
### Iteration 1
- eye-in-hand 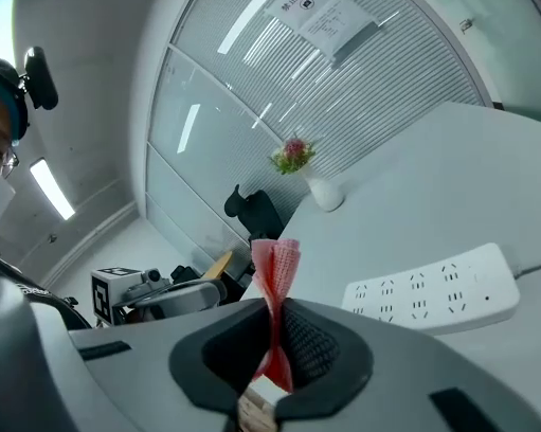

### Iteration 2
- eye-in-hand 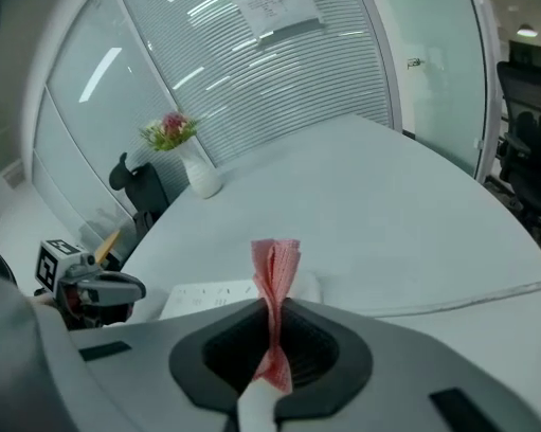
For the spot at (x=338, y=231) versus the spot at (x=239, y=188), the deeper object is the spot at (x=239, y=188).
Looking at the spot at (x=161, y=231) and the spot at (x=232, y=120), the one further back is the spot at (x=232, y=120).
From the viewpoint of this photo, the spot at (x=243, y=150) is 87 centimetres away.
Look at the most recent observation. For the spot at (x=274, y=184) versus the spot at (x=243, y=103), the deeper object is the spot at (x=243, y=103).
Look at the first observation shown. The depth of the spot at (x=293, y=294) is 39 centimetres.
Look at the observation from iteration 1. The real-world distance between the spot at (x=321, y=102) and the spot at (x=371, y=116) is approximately 27 centimetres.
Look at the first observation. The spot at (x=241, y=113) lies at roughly 100 centimetres from the camera.
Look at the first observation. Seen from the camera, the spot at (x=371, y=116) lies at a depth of 67 centimetres.
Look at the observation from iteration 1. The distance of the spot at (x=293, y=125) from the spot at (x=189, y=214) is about 181 centimetres.
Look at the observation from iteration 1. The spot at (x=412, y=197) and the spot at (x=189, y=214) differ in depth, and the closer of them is the spot at (x=412, y=197).
